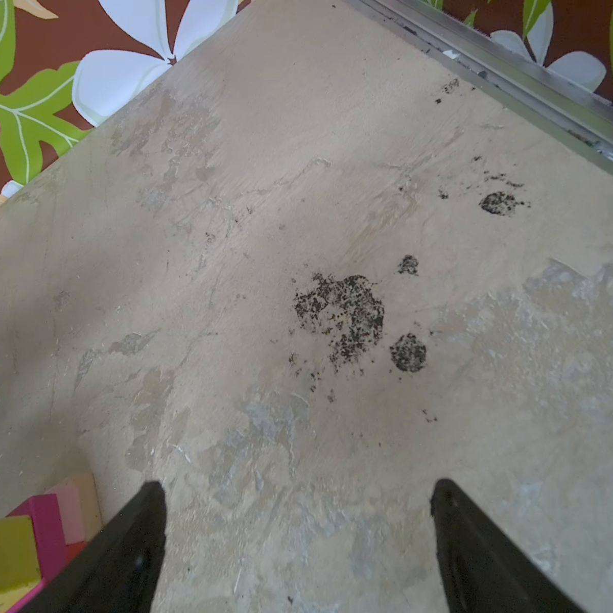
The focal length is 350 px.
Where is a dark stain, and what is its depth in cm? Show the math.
Location: (339, 307)
Edge pixels: (313, 276), (369, 346)
Apparent span = sqrt((369 - 313)**2 + (346 - 276)**2) = 90 px
Actual span ~ 5.4 cm
Depth = focal length * actual span / apparent span = 350 * 5.4 / 90 = 21.0 cm
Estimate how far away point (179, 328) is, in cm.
23.7
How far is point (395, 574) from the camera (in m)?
0.150
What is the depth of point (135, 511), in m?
0.080
